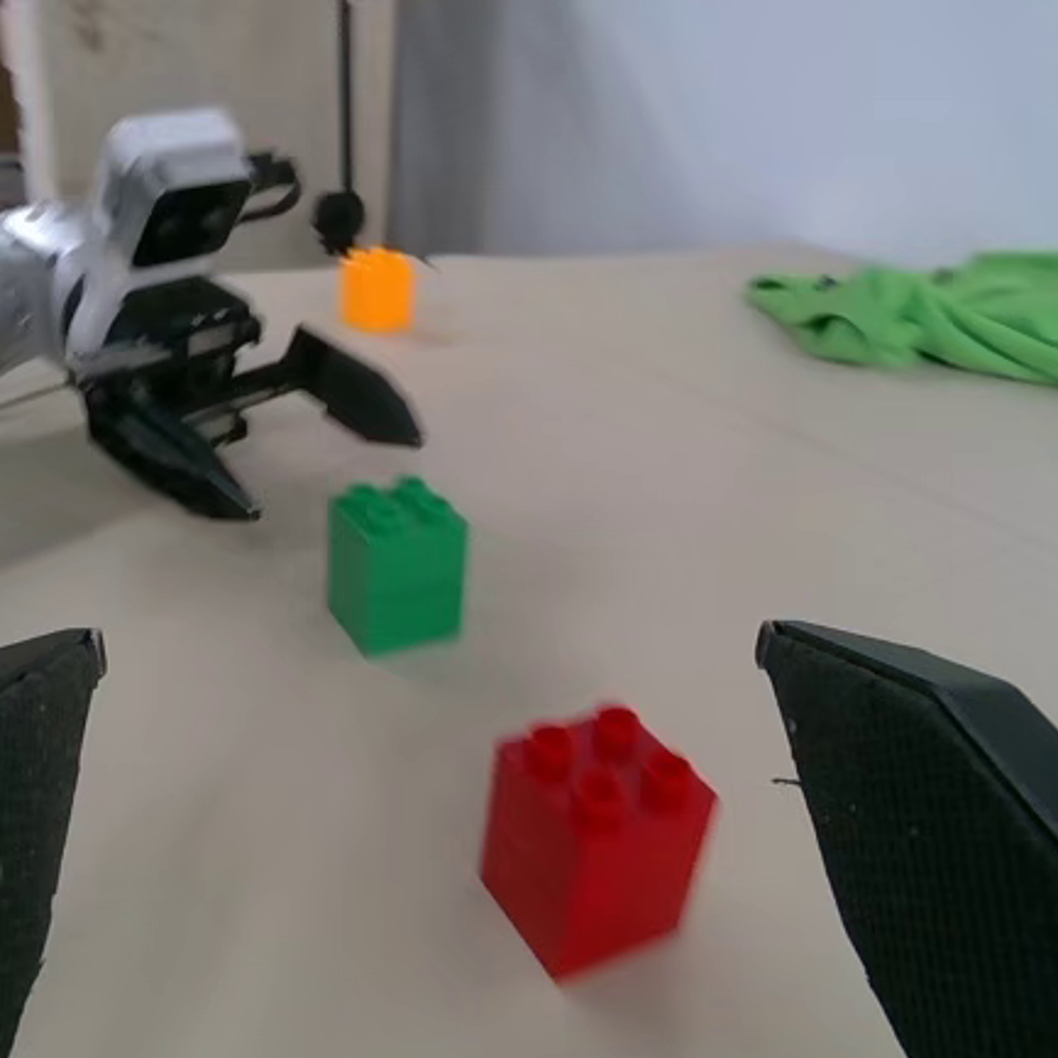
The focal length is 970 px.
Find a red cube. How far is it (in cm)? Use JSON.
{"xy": [597, 824], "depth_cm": 16.7}
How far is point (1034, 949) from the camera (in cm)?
6.3
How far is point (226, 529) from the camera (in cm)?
34.2
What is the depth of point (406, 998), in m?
0.179
